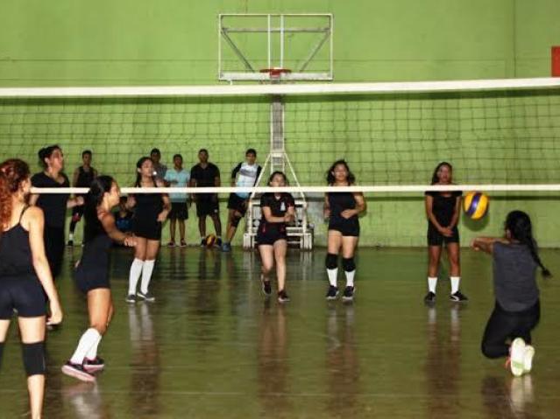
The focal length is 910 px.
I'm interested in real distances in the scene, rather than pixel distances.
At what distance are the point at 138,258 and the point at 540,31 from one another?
38.8ft

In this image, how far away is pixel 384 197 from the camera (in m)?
19.9

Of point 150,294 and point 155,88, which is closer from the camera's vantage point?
point 155,88

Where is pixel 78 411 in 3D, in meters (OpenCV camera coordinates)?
(-1.44, 1.45, 6.50)

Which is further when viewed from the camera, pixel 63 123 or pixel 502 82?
pixel 63 123

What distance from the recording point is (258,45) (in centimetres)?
2000

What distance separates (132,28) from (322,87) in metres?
11.2

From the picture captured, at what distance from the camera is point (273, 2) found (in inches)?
782

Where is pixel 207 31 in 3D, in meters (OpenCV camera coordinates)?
(-1.60, -3.93, 19.98)

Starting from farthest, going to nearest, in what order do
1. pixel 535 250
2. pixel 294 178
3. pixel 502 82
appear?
pixel 294 178, pixel 502 82, pixel 535 250

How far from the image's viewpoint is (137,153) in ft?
64.5

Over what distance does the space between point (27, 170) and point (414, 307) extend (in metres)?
6.53

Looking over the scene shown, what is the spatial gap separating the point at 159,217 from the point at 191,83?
895 cm

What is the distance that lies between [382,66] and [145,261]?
982 centimetres

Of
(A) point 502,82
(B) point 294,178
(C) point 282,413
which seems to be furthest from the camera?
(B) point 294,178

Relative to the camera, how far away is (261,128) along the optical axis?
19750 mm

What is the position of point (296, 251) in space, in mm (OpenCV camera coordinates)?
(341, 863, 18625)

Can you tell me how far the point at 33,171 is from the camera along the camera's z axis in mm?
19607

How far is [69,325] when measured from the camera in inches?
392

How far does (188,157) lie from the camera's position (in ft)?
65.6

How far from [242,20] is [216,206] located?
13.6ft

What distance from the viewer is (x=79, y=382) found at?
7339 millimetres
